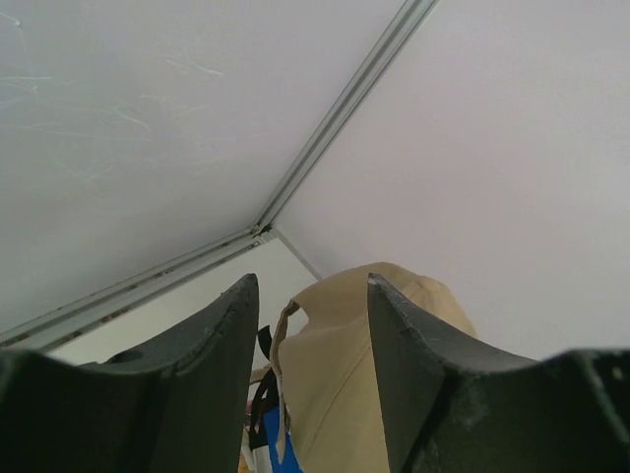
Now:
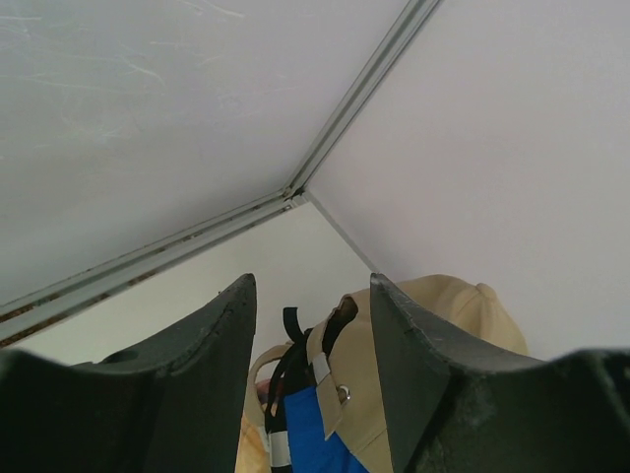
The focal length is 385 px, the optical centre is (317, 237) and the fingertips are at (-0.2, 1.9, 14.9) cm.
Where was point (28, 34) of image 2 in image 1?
[36, 91]
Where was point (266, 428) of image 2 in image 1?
[250, 446]
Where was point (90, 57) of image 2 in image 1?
[86, 109]
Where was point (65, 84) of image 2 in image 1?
[62, 132]
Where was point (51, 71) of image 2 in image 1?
[51, 121]
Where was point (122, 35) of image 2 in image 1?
[117, 91]
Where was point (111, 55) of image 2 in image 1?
[105, 107]
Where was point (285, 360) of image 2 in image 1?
[266, 381]
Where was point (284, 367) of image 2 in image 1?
[265, 387]
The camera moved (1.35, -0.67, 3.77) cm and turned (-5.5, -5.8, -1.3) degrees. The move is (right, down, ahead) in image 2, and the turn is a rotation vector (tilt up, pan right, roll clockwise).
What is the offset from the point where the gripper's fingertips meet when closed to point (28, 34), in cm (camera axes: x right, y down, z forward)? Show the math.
In image 1: (36, 91)
Lens distortion: small
Without the rotation = (36, 91) rotated by (5.5, 5.8, 1.3) degrees = (85, 52)
Parallax in x = 85 - 28 = 57 px
Pixels from centre = 85 - 317 = -232 px
Depth = (focal length * move right - pixels from centre * move ahead) / parallax = (385 * 1.35 - (-232) * 3.77) / 57 = (519.75 - (-874.64)) / 57 = 1394.39 / 57 = 24.5 cm
Right of the camera: about -18.7 cm
Down from the camera: about -13.0 cm
From the fingertips = (right, down, depth) - fingertips = (-18.7, -13.0, 24.5) - (-0.2, 1.9, 14.9) = (-18.5, -14.9, 9.6) cm
Is that point where the fingertips would close? no
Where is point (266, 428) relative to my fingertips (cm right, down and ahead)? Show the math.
In image 1: (250, 446)
Lens distortion: small
Without the rotation = (250, 446) rotated by (5.5, 5.8, 1.3) degrees = (288, 397)
Parallax in y = 397 - 428 = -31 px
Pixels from centre = 397 - 237 = 160 px
Depth = (focal length * move down - pixels from centre * move ahead) / parallax = (385 * (-0.67) - 160 * 3.77) / (-31) = (-257.95 - 603.2) / (-31) = -861.15 / (-31) = 27.8 cm
Right of the camera: about -3.8 cm
Down from the camera: about 13.9 cm
From the fingertips = (right, down, depth) - fingertips = (-3.8, 13.9, 27.8) - (-0.2, 1.9, 14.9) = (-3.6, 12.0, 12.9) cm
Is that point where the fingertips would close? no
